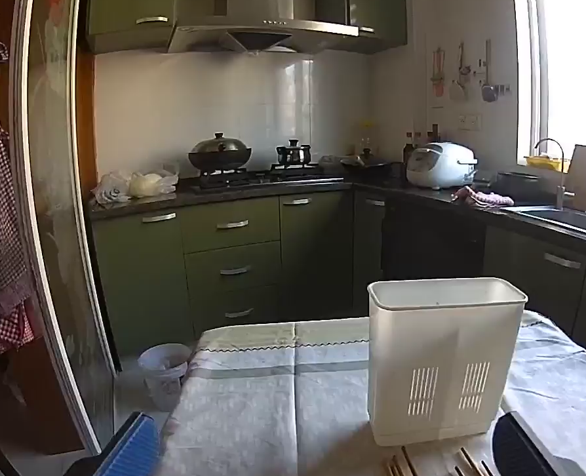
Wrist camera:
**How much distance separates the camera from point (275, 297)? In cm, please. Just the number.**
201.2

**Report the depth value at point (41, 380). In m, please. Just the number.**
1.138

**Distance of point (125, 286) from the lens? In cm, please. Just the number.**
171.5

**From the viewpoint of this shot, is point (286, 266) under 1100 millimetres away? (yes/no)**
No

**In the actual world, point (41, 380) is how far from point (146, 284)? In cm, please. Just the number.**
69.8

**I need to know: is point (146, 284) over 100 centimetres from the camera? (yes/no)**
Yes

